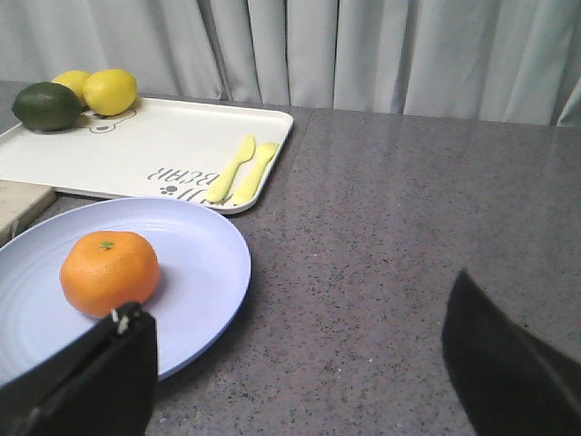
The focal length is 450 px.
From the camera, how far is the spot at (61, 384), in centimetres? 7.7 cm
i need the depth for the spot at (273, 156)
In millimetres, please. 573 mm
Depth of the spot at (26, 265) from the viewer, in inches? 15.8 in
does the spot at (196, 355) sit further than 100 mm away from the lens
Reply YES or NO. YES
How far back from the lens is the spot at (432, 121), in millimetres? 691 mm
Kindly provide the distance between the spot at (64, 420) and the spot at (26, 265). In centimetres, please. 37.9 cm
